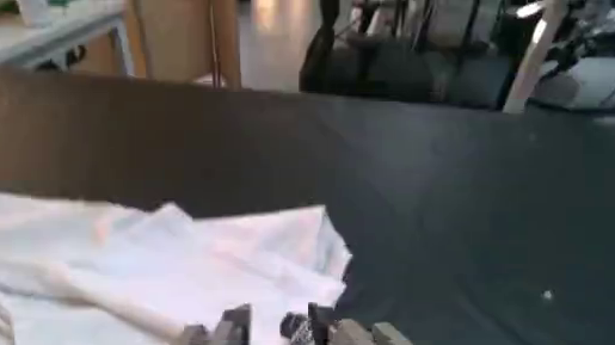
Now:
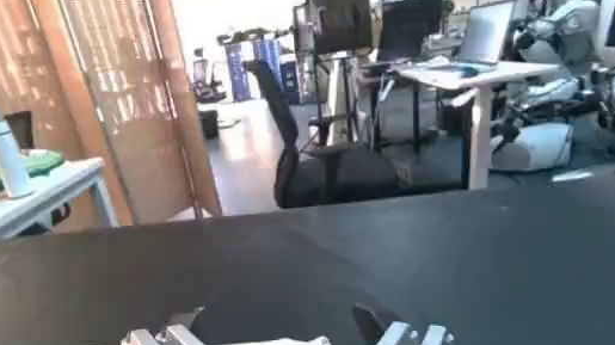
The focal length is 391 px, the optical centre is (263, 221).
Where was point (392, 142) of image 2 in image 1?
[435, 46]
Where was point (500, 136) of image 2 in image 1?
[555, 62]
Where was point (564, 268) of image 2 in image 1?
[574, 209]
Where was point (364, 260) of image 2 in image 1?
[383, 162]
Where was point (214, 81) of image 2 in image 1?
out of view
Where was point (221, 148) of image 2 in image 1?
[253, 15]
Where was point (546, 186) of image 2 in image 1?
[587, 126]
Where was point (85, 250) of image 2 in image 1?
[105, 97]
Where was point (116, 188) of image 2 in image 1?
[136, 37]
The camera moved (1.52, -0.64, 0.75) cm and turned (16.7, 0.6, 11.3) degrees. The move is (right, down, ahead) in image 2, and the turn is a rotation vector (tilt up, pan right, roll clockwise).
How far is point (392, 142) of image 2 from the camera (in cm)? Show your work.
Match in image 1: (435, 46)
Lens distortion: small
With the camera's turn undone = (435, 46) rotated by (-16.7, -0.6, -11.3) degrees = (392, 144)
Parallax in y = 144 - 142 = 2 px, too small to triangulate
Depth by eye ≈ 361.8 cm
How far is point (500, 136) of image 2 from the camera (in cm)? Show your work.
Match in image 1: (555, 62)
Lens distortion: small
With the camera's turn undone = (555, 62) rotated by (-16.7, -0.6, -11.3) degrees = (501, 136)
Parallax in x = 501 - 500 = 1 px, too small to triangulate
Depth by eye ≈ 184.8 cm
